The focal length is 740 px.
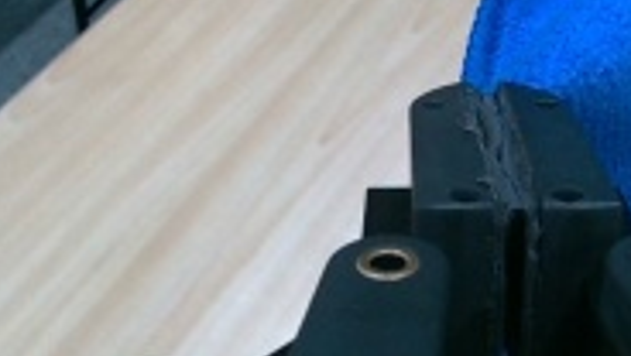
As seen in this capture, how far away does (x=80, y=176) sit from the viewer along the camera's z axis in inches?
13.99

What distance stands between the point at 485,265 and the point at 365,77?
0.861ft

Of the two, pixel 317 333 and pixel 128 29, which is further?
pixel 128 29

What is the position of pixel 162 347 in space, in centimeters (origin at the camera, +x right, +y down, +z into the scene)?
(-5.4, 6.1, 28.1)

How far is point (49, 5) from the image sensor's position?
1782 mm

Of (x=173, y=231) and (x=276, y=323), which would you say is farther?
(x=173, y=231)

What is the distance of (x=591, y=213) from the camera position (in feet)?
0.26

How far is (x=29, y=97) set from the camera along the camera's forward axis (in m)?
0.41

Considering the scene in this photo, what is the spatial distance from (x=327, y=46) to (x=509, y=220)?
284 mm

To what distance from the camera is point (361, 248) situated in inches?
3.17

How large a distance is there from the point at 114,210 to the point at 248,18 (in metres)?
0.12

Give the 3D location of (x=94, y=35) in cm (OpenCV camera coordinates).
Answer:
(-11.8, -7.8, 42.7)

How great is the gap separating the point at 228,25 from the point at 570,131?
31.7 centimetres

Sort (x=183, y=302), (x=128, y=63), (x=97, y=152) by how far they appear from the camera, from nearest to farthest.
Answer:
(x=183, y=302), (x=97, y=152), (x=128, y=63)

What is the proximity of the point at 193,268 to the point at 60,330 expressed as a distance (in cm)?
5.5

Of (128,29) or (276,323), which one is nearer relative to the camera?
(276,323)

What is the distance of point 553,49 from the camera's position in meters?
0.14

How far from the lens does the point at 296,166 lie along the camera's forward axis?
31.8cm

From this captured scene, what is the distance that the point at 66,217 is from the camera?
34.0 centimetres

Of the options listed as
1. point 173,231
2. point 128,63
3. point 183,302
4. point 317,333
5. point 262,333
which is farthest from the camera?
point 128,63

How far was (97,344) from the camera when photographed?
291 mm

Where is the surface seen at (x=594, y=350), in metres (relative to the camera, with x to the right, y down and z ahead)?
(0.032, 0.020, 0.081)

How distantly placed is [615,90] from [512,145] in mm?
56
